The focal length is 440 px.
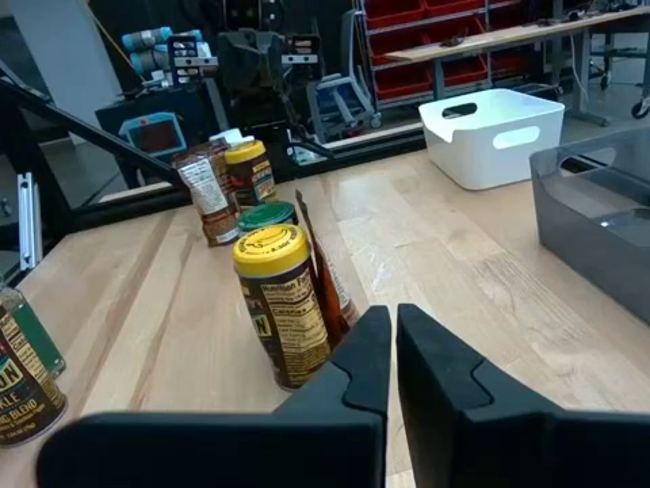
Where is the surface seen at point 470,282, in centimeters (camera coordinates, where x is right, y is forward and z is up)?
(12.7, 37.3, -3.4)

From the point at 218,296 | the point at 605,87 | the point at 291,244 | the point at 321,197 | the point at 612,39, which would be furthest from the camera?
the point at 605,87

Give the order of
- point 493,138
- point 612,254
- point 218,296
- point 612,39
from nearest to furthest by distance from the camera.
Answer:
point 612,254, point 218,296, point 493,138, point 612,39

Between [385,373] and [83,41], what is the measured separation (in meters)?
4.60

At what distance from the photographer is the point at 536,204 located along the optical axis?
38.4 cm

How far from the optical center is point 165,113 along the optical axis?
8.023ft

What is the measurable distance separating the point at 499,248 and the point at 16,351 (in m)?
0.40

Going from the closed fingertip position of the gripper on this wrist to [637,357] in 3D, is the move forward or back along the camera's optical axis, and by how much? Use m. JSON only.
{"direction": "forward", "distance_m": 0.156}

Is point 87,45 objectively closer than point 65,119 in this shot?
No

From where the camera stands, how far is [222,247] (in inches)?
21.69

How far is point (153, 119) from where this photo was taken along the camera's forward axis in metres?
2.45

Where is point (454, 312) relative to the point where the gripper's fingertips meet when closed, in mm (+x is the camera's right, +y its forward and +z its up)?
(87, 235, -35)

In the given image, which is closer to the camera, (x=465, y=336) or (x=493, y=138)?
(x=465, y=336)

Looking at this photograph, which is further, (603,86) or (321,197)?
(603,86)

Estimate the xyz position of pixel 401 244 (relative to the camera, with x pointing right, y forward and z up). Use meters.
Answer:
(0.081, 0.459, -0.001)

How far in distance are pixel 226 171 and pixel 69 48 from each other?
164.36 inches

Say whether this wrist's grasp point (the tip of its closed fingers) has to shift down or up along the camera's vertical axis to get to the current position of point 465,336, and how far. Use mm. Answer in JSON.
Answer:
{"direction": "down", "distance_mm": 49}

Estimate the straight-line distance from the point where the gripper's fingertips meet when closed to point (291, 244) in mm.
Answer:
163

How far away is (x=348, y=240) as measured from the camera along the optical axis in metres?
0.49

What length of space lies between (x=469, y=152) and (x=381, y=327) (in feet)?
1.56

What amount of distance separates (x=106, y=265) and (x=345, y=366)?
1.901ft

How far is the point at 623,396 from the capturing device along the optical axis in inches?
9.52

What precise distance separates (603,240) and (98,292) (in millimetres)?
507

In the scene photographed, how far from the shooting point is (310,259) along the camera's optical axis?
0.912 feet

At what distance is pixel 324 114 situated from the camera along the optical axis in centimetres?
290.4

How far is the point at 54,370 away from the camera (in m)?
0.38

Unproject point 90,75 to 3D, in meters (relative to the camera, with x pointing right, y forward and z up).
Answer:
(-2.045, 3.917, 1.471)
